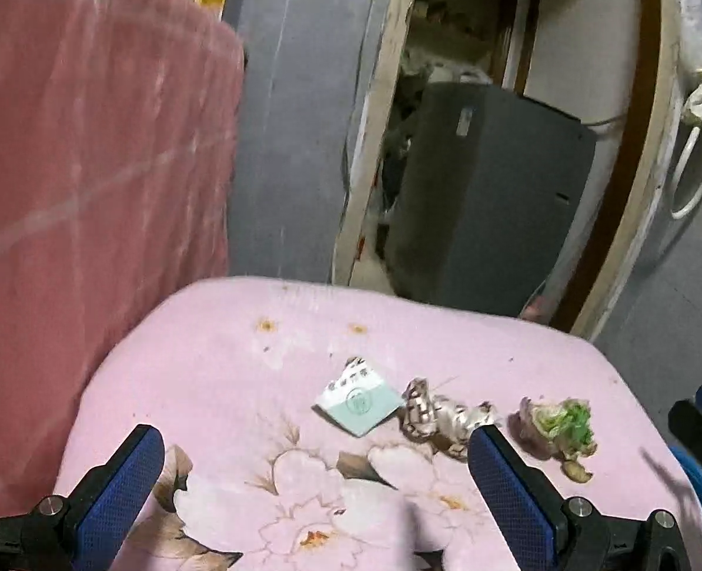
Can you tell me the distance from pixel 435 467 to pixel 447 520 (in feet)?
0.123

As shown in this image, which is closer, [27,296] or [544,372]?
[27,296]

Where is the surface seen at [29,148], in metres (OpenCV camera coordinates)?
(-0.125, -0.061, 0.094)

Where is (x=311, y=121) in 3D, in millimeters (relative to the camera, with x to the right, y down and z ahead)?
(-59, -276, 559)

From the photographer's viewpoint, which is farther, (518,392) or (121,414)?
(518,392)

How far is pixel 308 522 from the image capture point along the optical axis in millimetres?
123

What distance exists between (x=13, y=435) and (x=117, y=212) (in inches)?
5.90

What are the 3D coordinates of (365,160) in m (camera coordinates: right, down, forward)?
(0.028, -0.219, 0.609)

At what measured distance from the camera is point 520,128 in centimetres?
93.0

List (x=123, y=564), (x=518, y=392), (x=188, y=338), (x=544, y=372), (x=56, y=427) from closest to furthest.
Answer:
1. (x=123, y=564)
2. (x=56, y=427)
3. (x=188, y=338)
4. (x=518, y=392)
5. (x=544, y=372)

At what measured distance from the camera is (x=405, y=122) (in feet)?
4.715

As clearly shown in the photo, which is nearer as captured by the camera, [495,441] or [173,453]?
[495,441]

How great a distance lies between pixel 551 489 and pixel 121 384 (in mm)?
205

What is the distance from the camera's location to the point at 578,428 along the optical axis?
18.3 centimetres

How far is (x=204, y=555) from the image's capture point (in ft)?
0.324

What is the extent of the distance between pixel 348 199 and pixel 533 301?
2.985 feet

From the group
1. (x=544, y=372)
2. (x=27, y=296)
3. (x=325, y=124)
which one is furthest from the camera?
(x=325, y=124)

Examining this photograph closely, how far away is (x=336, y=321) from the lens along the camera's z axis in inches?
10.40

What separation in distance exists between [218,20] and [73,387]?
357 millimetres

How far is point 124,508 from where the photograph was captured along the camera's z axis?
0.067 meters

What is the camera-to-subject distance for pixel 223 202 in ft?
1.584

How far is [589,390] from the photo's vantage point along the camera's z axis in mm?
266
